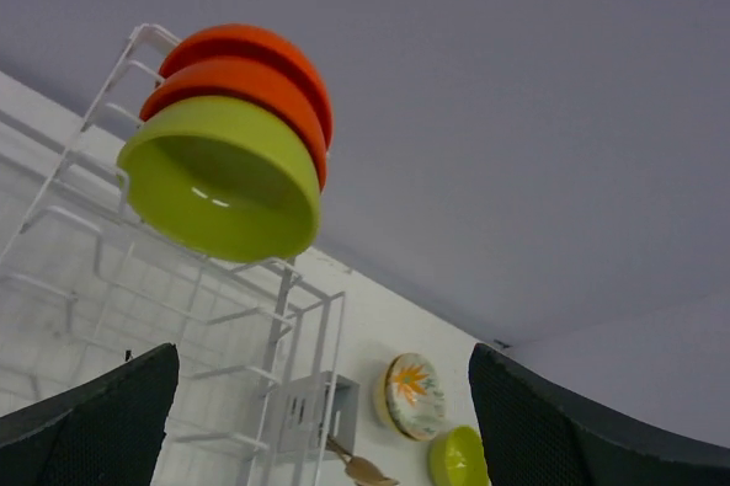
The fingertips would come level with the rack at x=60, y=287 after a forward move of 23.6 centimeters.
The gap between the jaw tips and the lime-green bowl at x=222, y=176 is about 18.3 centimeters.
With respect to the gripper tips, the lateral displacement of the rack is 26.4 centimeters left.
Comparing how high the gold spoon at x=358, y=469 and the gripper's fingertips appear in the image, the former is lower.
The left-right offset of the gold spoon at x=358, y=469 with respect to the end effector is 2.2 centimeters right.
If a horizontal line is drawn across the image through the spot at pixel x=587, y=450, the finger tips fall above it.
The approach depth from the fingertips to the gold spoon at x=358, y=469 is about 9.5 centimeters.
